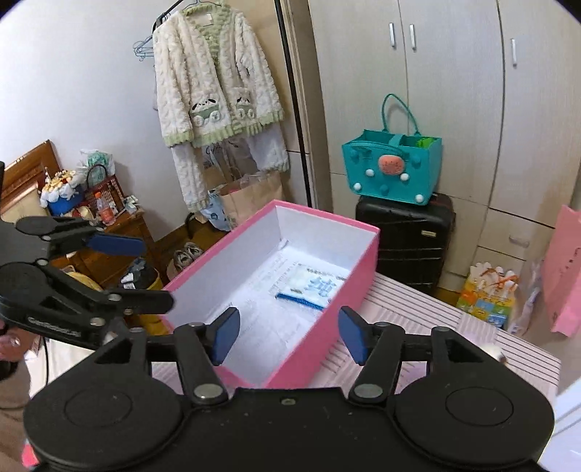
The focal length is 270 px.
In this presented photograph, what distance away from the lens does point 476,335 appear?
329 millimetres

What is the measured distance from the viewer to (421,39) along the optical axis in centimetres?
60.4

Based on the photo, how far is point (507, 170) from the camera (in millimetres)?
686

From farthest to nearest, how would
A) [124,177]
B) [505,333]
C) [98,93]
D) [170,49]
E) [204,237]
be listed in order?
[204,237], [124,177], [98,93], [170,49], [505,333]

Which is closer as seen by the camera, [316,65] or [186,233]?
[316,65]

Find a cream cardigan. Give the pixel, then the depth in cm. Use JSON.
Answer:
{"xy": [214, 94], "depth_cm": 94.4}

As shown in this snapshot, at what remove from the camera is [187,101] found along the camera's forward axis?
90.2 cm

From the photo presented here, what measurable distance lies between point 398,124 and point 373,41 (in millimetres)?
333

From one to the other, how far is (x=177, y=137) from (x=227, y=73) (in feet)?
1.17

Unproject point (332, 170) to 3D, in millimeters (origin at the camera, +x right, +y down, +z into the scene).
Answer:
(199, -362, 1160)

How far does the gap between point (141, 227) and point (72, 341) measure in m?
1.28

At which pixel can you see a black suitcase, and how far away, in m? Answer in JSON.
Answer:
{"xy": [407, 236], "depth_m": 0.870}

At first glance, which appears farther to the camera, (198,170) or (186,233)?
(186,233)

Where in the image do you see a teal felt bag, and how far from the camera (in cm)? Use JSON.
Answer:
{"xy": [392, 171], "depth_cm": 77.7}

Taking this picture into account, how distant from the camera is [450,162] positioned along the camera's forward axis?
0.82 metres

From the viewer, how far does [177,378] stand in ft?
1.16

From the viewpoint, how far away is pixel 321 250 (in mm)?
488

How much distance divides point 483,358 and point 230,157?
1.74 metres

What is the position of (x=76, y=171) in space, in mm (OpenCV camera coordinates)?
(-1088, -412, 1033)

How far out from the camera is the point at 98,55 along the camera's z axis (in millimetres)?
880
